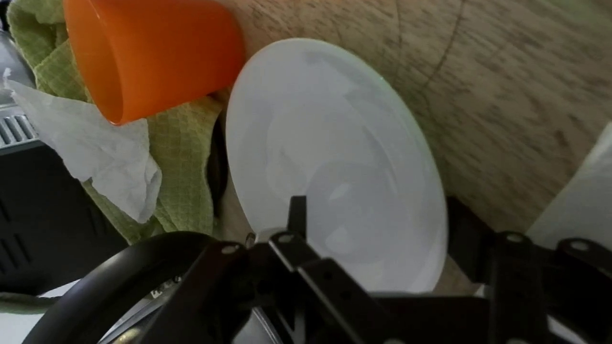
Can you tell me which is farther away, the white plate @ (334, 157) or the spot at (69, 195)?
For the white plate @ (334, 157) versus the spot at (69, 195), the deeper object is the spot at (69, 195).

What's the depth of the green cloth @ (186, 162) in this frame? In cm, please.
From the lens, the green cloth @ (186, 162) is about 30.4 cm away.

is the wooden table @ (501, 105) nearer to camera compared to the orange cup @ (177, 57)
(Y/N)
Y

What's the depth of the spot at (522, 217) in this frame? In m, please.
From the lens, the spot at (522, 217) is about 0.141 m away.

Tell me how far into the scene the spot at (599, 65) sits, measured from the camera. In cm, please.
The spot at (599, 65) has a depth from the camera of 10.8 cm.

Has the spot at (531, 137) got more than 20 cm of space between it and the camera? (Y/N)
N

